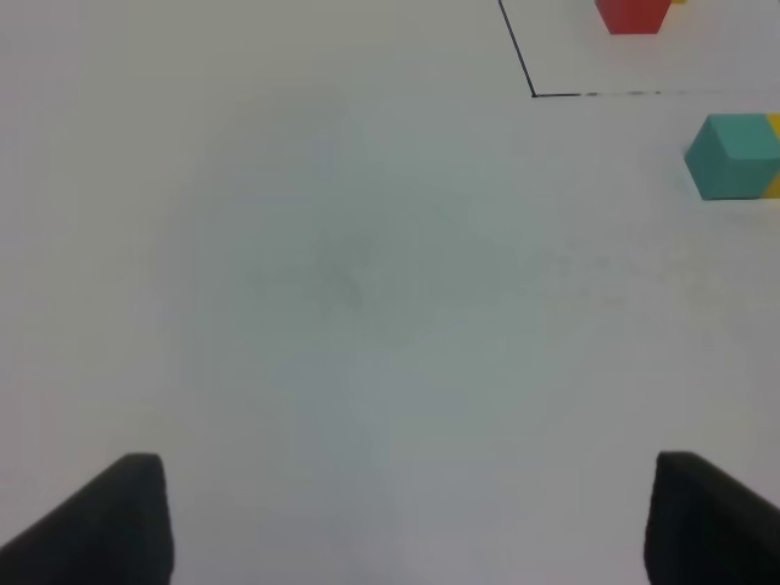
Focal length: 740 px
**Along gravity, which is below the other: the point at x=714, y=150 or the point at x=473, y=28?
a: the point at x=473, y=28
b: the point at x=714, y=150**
a

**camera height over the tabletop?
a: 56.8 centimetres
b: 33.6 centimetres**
b

